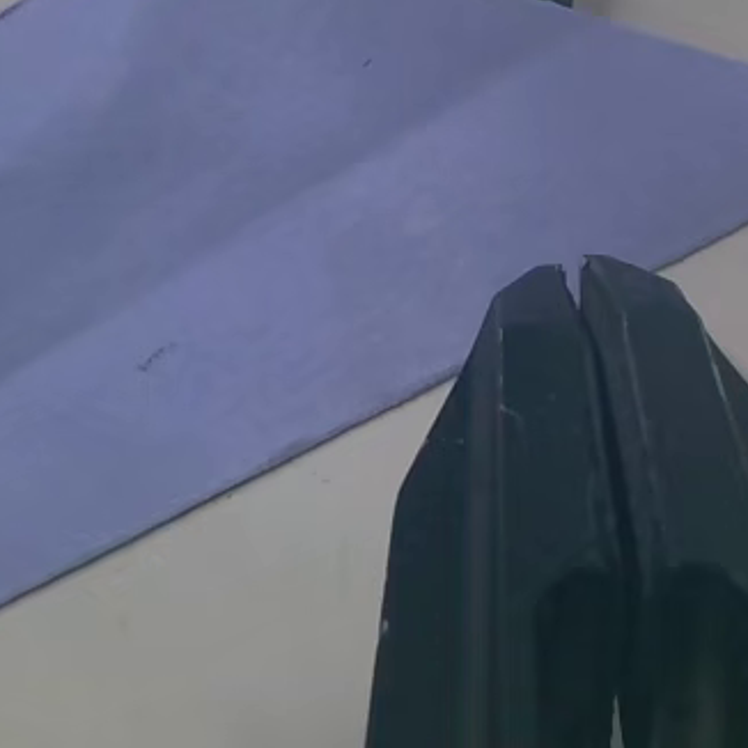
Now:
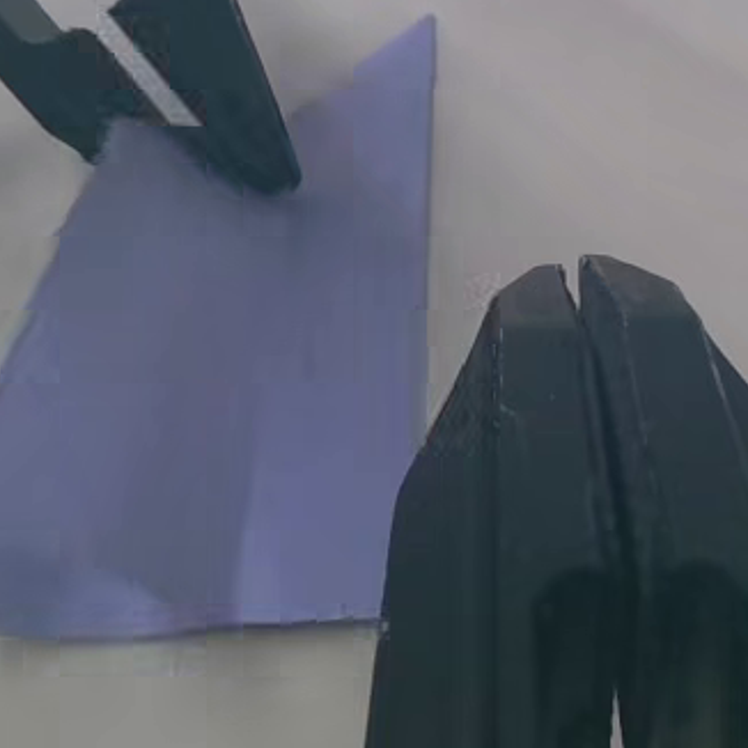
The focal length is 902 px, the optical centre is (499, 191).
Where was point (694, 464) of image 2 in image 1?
on the gripper
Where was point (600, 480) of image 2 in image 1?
on the gripper
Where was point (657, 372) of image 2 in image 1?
on the gripper
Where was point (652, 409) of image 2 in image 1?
on the gripper
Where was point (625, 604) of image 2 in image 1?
on the gripper
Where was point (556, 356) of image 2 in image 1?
on the gripper
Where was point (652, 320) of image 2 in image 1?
on the gripper
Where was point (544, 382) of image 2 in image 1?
on the gripper
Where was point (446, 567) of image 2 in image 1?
on the gripper
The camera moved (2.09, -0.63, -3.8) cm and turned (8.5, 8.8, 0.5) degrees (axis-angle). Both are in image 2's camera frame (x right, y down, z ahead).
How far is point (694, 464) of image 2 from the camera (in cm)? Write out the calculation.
Same point in image 1: it moves with the camera, so can't triangulate
Estimated depth ≈ 6.2 cm
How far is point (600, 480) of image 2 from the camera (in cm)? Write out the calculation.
Same point in image 1: it moves with the camera, so can't triangulate
Estimated depth ≈ 6.4 cm
